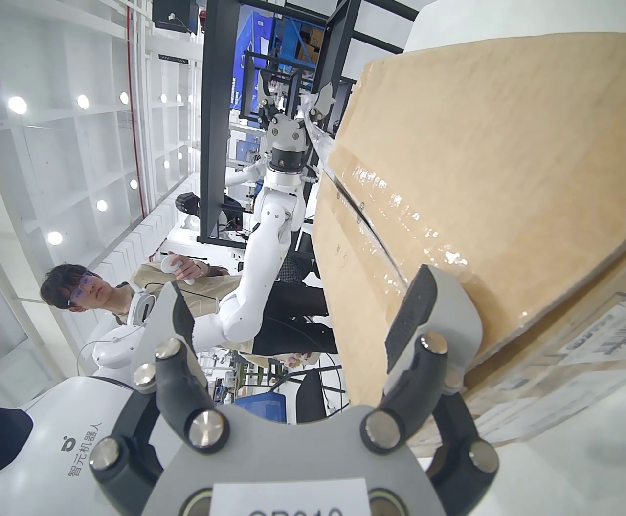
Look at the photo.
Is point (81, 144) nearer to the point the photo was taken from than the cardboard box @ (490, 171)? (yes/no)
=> No
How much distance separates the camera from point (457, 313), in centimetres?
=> About 8.0 centimetres
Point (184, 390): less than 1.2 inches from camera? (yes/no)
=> No
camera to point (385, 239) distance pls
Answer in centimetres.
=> About 16.0 centimetres
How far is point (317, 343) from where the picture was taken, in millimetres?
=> About 907 millimetres
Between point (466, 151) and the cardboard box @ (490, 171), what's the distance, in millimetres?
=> About 19 millimetres
